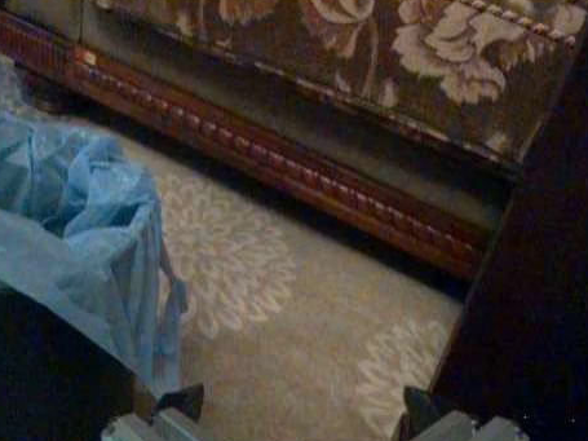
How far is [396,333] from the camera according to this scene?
0.813 metres

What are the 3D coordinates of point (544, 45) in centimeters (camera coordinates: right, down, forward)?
(39.1, -20.3, 68.1)

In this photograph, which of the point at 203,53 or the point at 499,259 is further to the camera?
the point at 203,53

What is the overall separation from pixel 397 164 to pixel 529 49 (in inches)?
10.44

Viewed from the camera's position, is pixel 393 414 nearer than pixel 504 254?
No

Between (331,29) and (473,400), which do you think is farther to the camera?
(331,29)

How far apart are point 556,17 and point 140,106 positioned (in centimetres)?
81.7

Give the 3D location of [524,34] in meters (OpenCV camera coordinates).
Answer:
(0.361, -0.218, 0.685)

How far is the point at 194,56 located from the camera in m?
0.909

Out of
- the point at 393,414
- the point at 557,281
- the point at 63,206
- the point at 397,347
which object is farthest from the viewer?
the point at 397,347

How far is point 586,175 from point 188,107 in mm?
753

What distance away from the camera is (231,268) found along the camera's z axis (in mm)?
815

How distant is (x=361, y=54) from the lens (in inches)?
29.02

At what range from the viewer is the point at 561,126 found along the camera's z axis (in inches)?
17.14

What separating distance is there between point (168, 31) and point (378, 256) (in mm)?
585

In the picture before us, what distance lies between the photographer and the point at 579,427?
484mm

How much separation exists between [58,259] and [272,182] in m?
0.667

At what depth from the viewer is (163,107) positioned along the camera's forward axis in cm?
95.6

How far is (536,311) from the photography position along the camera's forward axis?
1.565 feet

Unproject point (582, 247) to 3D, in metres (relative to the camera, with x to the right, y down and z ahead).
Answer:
(0.302, 0.022, 0.447)

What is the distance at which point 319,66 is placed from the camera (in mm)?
756

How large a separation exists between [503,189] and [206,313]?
0.581 m

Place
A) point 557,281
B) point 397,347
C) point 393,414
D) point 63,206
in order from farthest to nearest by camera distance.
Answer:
point 397,347 > point 393,414 > point 557,281 > point 63,206
